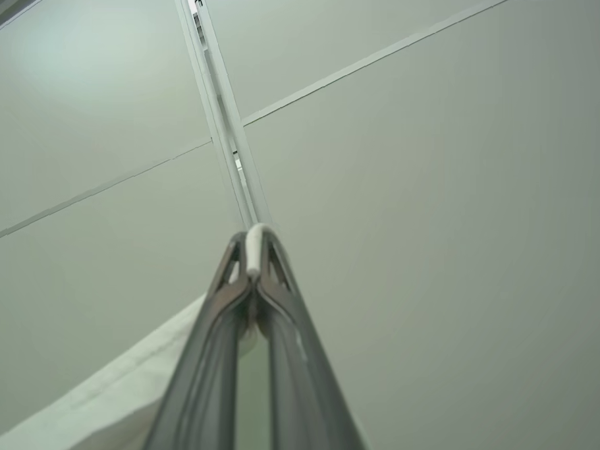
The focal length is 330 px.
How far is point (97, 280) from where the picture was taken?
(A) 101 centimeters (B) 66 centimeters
(B) 66 centimeters
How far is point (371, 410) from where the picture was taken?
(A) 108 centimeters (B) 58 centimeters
(B) 58 centimeters
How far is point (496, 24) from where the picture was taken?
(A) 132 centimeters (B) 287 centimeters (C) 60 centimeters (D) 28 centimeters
(C) 60 centimeters
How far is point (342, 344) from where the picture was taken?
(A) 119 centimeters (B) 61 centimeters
(B) 61 centimeters
